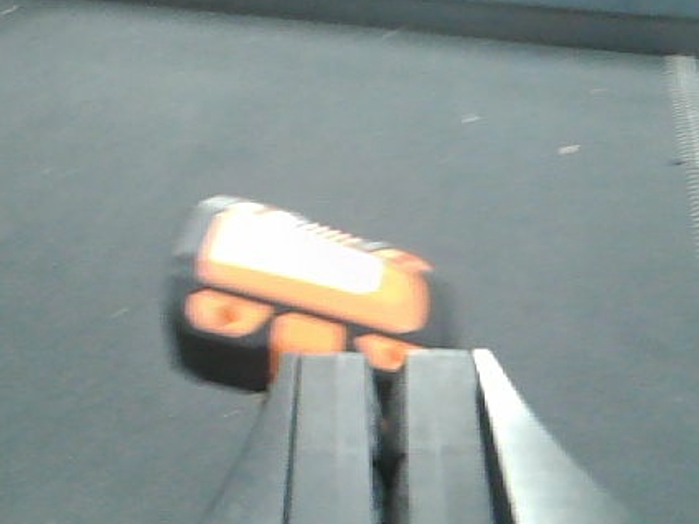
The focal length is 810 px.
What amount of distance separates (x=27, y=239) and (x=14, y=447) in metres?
0.188

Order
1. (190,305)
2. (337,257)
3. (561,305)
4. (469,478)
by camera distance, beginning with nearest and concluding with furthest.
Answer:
(469,478) < (190,305) < (337,257) < (561,305)

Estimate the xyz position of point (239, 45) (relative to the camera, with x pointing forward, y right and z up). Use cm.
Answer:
(84.8, -11.5, 22.7)

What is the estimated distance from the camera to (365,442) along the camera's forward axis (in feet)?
0.319

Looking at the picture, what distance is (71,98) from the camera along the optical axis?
29.97 inches

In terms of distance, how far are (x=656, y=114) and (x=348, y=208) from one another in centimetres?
31.1

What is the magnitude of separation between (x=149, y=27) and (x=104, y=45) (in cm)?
5.8

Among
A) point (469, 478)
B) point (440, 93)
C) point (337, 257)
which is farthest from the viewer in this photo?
point (440, 93)

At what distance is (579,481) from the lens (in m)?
0.092

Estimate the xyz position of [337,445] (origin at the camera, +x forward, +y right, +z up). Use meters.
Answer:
(0.097, -0.001, -0.021)

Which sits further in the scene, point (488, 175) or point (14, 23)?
point (14, 23)

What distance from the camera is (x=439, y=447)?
9.9 cm

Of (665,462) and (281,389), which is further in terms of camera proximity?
(665,462)

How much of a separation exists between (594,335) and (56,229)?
0.381 m

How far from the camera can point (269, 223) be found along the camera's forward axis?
301mm

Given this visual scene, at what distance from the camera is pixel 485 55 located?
825 mm

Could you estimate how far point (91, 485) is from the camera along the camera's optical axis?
0.435 m

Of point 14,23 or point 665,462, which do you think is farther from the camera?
point 14,23

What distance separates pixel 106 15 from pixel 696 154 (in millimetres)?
636

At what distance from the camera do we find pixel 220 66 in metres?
0.807

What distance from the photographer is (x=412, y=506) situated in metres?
0.091

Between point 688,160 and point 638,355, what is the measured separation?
0.240 meters

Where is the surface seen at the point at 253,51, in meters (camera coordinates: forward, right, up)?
(0.833, -0.100, 0.217)
